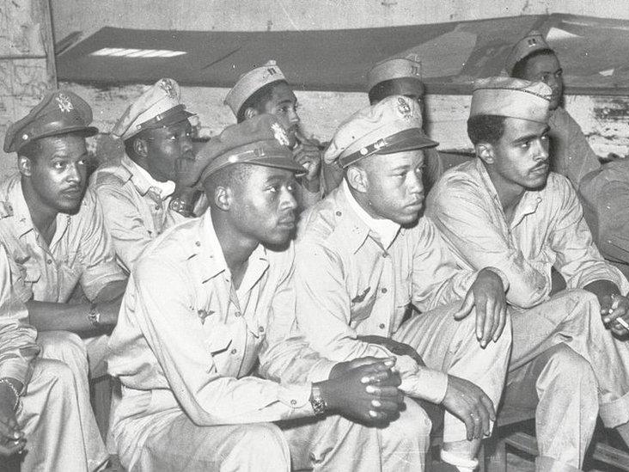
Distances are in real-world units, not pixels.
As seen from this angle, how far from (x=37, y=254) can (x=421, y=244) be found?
165cm

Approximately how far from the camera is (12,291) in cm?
326

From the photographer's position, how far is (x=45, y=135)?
352 centimetres

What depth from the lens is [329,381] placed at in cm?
258

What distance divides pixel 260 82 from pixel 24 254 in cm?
166

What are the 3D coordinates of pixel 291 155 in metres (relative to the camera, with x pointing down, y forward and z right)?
(-0.27, 2.83, -0.08)

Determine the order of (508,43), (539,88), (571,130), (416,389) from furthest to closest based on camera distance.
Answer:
(508,43) → (571,130) → (539,88) → (416,389)

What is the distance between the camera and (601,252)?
12.7ft

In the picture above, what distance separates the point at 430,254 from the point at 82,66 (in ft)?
14.3

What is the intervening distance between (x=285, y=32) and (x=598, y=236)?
3.70m

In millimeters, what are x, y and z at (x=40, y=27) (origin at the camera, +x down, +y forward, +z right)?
(-1444, 5950, -1901)

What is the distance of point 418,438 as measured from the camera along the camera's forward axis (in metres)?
2.76

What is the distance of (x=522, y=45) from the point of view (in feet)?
16.3

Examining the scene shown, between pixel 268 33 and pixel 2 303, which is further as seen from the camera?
pixel 268 33

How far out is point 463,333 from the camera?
3079mm

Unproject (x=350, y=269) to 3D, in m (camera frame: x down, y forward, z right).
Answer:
(0.13, 3.21, 0.13)

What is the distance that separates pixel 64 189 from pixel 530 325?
196 centimetres

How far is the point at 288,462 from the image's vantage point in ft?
8.30

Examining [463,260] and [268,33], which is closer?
[463,260]

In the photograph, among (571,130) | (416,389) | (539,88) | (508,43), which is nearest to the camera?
(416,389)

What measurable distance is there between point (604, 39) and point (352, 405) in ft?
13.4

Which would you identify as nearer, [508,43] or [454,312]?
[454,312]

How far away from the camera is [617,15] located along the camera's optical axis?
226 inches
